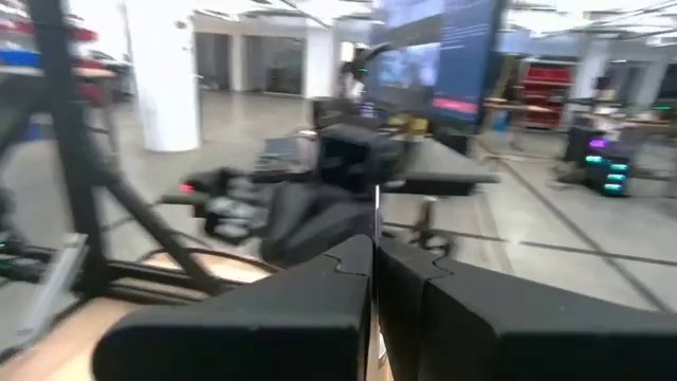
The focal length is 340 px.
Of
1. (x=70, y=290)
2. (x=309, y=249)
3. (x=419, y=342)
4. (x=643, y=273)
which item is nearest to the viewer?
(x=419, y=342)

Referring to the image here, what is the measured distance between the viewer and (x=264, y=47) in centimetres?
476.7

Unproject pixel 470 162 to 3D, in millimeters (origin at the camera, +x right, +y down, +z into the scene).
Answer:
(346, -79, 897)

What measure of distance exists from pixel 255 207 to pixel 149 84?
4.051 m

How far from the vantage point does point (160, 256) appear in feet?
2.007

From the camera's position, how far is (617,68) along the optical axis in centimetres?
430.3

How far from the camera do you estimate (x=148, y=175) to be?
3272mm

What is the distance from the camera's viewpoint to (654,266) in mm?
2504

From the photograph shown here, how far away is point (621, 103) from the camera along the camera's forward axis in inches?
171.12

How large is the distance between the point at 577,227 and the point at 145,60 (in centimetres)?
449.1

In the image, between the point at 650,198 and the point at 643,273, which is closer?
the point at 643,273

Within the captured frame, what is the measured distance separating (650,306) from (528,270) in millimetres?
661

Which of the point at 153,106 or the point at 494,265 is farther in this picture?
the point at 153,106

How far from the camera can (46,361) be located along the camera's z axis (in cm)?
40.8

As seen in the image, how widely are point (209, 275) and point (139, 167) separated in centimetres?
347.7

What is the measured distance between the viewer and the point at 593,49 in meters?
4.525

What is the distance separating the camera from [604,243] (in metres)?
2.766

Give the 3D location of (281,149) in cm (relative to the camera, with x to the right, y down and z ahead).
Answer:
(-16.9, -12.8, 103.0)

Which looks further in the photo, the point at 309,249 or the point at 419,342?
the point at 309,249

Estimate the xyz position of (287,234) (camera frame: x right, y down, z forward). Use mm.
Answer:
(-31, 26, 210)

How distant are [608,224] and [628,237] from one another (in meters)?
0.249

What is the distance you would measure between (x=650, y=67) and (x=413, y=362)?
18.965 feet

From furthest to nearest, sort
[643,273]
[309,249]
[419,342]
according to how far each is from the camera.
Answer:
[643,273] → [309,249] → [419,342]
